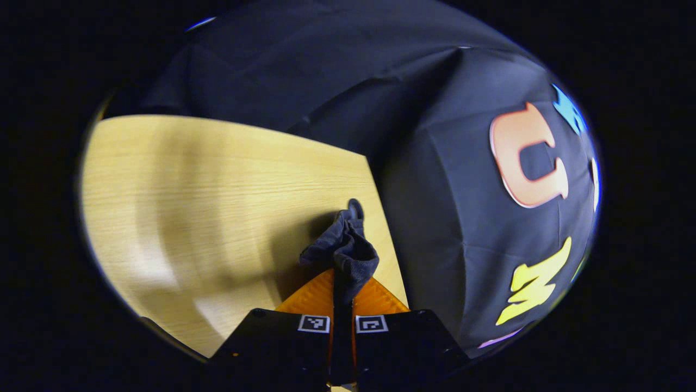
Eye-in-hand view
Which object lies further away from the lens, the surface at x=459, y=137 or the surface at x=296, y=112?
The surface at x=296, y=112.
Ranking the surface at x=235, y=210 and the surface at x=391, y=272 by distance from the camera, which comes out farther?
The surface at x=391, y=272.
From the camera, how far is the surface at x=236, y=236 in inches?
~4.9 in.
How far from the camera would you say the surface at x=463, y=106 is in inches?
~12.1 in.
